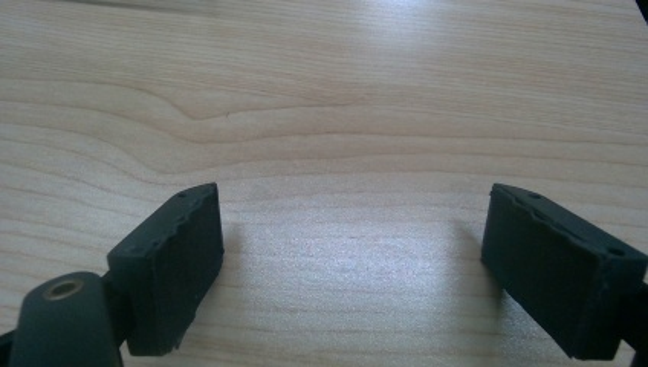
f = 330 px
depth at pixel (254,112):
13 cm
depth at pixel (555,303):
7 cm
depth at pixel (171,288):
7 cm
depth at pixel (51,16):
16 cm
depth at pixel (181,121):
13 cm
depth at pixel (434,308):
10 cm
